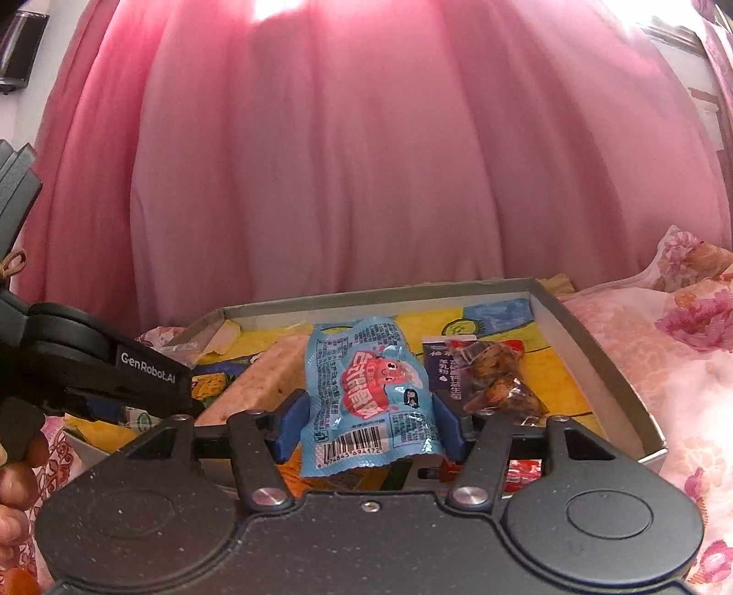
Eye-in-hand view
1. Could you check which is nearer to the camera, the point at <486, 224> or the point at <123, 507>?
point at <123, 507>
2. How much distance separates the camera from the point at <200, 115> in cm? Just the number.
40.5
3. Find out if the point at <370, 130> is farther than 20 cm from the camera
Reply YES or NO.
YES
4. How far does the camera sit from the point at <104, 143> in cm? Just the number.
36.9
